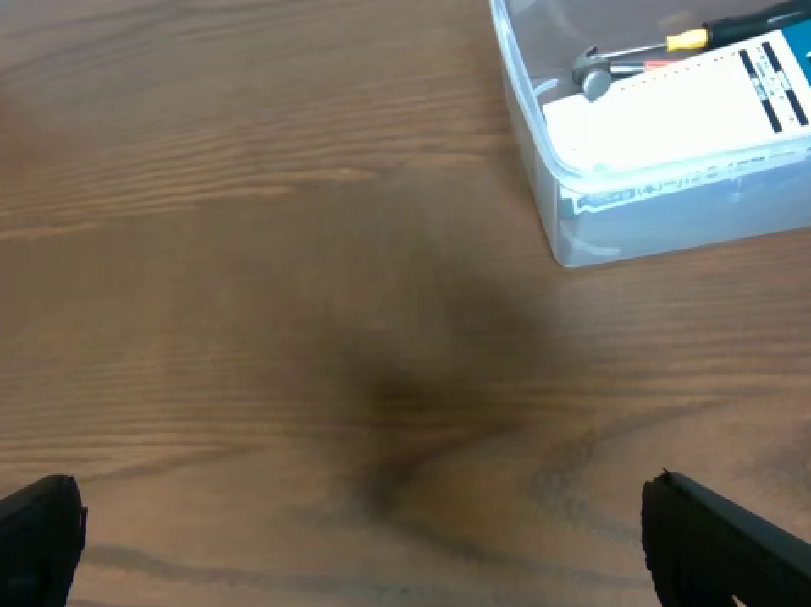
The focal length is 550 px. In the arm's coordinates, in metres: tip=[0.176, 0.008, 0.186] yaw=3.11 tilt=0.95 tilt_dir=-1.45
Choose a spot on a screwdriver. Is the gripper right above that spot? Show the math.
Screwdriver: at (720, 32)
Where the gripper would land: (454, 558)
Offset right in the picture ≈ 0.194 m
Offset up in the picture ≈ 0.315 m
Picture right, in the arm's axes = (cos(yaw), sin(yaw)) = (cos(3.11), sin(3.11)) = (-1.000, 0.032)
Picture up, in the arm's axes = (-sin(yaw), cos(yaw)) = (-0.032, -1.000)
Move = offset right × picture right + offset up × picture up = 0.194 × (-1.000, 0.032) + 0.315 × (-0.032, -1.000) = (-0.204, -0.309) m
Target = tip + move = (0.176, 0.008) + (-0.204, -0.309) = (-0.028, -0.301) m
Length of the move = √((-0.204)² + (-0.309)²) = 0.370 m
Lined up (within 0.02 m)? 0.370 ≥ 0.02, so no
